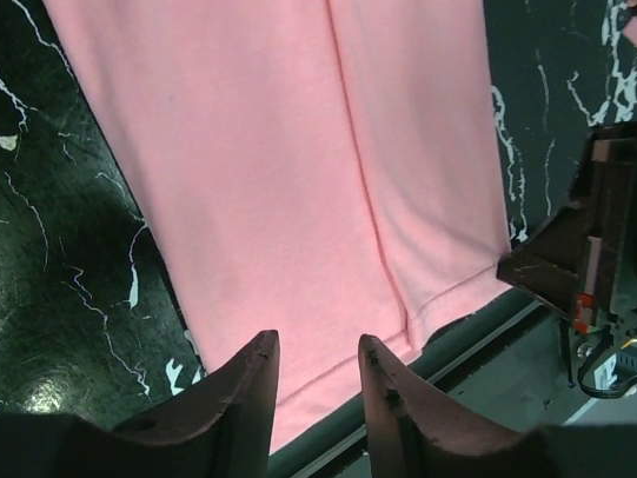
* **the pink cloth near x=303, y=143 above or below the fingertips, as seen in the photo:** above
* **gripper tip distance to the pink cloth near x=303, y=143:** 115mm
